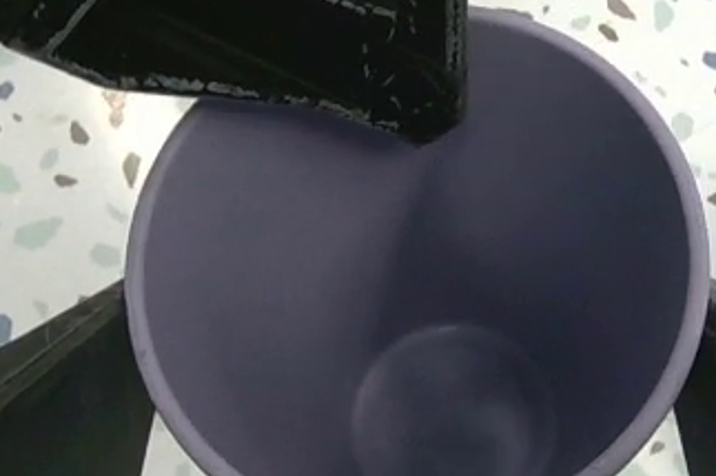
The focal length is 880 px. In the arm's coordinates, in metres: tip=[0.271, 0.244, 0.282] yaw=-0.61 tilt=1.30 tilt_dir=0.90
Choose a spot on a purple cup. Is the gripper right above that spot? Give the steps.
Purple cup: at (411, 346)
Spot straight below the gripper: (366, 358)
Error right in the image ≈ 0.012 m
Error up in the image ≈ 0.004 m
Image right, in the arm's axes = (cos(yaw), sin(yaw)) = (cos(-0.61), sin(-0.61)) = (0.820, -0.573)
Image up, in the arm's axes = (-sin(yaw), cos(yaw)) = (0.573, 0.820)
Move = error right × image right + error up × image up = 0.012 × (0.820, -0.573) + 0.004 × (0.573, 0.820) = (0.012, -0.004) m
New position = tip + move = (0.271, 0.244) + (0.012, -0.004) = (0.283, 0.240) m
Distance to move = √(0.012² + (-0.004)²) = 0.013 m
Lined up (within 0.02 m)? 0.013 < 0.02, so yes
